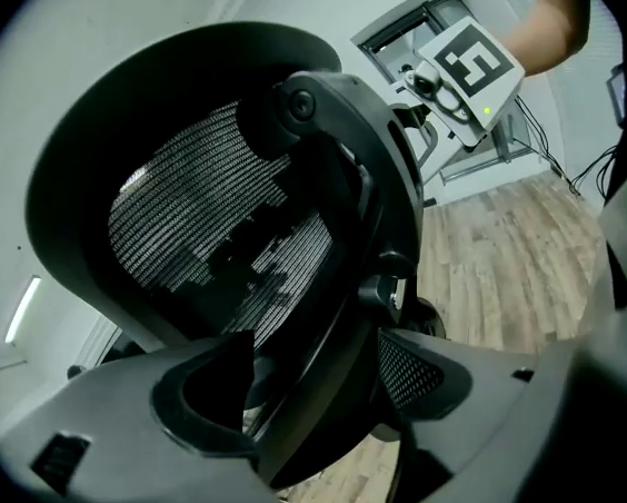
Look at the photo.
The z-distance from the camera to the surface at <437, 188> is 58 inches.
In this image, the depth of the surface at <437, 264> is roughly 44 inches.
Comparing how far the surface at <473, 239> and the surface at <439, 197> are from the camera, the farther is the surface at <439, 197>.
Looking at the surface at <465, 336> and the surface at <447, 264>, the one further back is the surface at <447, 264>.
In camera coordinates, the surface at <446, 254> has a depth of 44 inches.
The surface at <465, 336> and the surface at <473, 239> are 30 inches apart.
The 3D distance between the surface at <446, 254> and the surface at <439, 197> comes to 31 inches.
